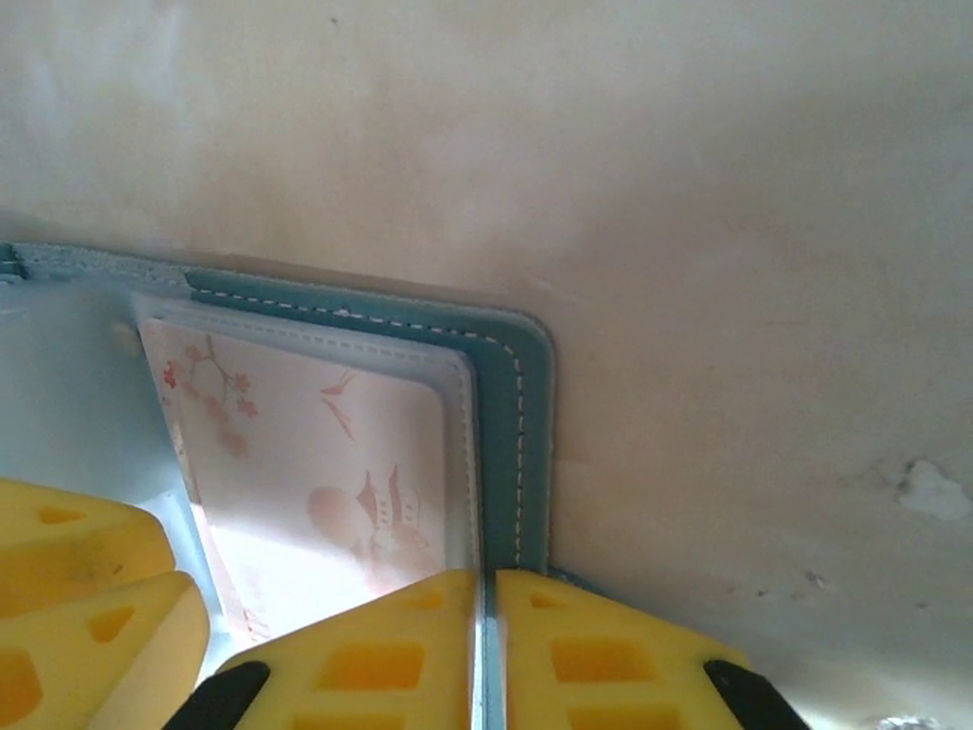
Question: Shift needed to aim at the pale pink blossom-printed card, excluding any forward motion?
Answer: left by 27 millimetres, then up by 21 millimetres

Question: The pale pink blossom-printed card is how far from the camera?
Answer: 91 millimetres

